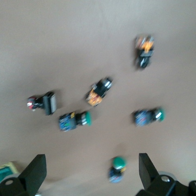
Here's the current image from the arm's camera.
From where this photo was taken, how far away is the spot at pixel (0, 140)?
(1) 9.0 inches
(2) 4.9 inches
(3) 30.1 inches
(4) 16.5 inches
(4) 16.5 inches
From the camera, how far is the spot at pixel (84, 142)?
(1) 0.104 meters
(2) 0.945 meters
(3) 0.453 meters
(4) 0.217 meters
(3) 0.453 meters
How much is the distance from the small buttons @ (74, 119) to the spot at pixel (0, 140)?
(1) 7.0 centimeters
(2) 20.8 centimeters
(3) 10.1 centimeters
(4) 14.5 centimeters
(2) 20.8 centimeters
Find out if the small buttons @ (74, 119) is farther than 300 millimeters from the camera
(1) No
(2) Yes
(2) Yes
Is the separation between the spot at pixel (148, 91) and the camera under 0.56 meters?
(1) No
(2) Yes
(2) Yes
